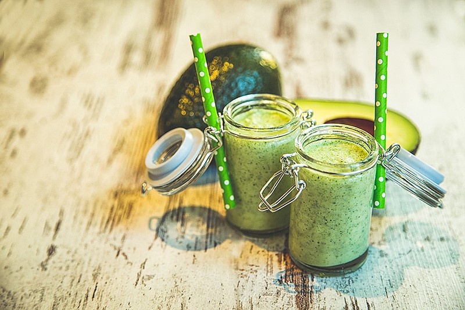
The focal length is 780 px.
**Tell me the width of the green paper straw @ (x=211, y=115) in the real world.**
6 millimeters

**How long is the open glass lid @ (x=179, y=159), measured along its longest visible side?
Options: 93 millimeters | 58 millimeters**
58 millimeters

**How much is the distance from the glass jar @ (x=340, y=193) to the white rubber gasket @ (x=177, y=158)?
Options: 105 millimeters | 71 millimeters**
105 millimeters

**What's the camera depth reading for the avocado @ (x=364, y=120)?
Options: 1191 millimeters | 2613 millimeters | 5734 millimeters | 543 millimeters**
543 millimeters

